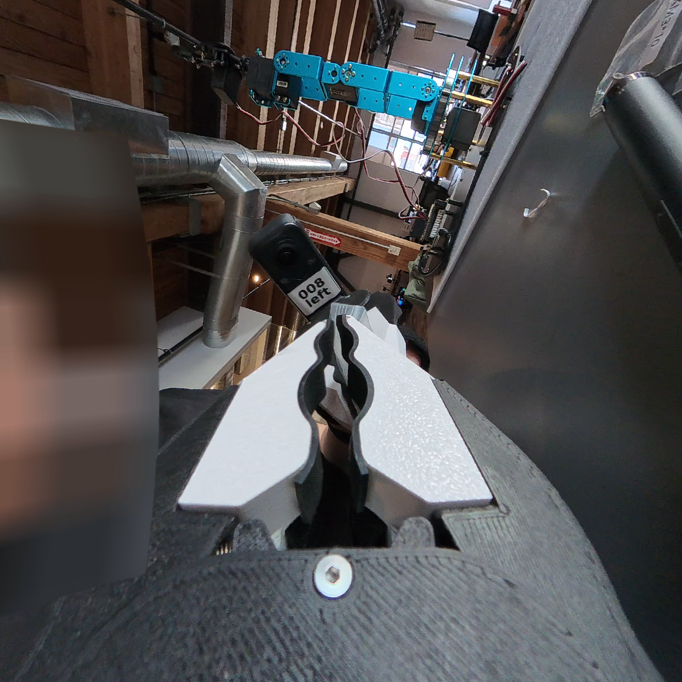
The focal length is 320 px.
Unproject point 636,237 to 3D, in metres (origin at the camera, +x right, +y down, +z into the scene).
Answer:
(0.102, -0.036, 0.114)

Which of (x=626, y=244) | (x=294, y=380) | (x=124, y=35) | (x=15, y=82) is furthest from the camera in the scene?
(x=124, y=35)

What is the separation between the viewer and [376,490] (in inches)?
2.70

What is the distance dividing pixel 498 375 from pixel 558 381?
0.054 metres

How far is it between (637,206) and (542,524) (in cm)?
12.2

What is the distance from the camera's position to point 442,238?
444 millimetres

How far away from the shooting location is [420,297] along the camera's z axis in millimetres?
1688

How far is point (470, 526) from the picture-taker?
0.196 feet

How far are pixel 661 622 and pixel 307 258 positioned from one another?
0.811ft

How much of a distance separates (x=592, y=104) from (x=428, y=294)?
33.2 centimetres

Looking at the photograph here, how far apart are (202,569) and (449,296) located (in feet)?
1.163

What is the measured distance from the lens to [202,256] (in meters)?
3.791

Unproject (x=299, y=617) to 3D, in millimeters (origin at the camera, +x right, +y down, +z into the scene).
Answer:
(-6, 39, 45)

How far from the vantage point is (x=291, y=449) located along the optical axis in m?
0.075

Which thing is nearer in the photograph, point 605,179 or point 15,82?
point 605,179

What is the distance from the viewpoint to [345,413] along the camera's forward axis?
15.7 cm

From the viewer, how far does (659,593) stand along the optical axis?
0.069 m

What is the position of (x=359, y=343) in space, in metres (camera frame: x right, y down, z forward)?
(0.006, 0.001, 0.115)

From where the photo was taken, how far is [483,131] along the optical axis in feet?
1.449

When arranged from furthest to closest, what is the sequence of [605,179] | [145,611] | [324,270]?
1. [324,270]
2. [605,179]
3. [145,611]

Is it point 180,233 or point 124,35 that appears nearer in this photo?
point 124,35

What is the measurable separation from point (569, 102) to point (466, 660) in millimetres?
291

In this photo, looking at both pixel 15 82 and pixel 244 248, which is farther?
pixel 244 248
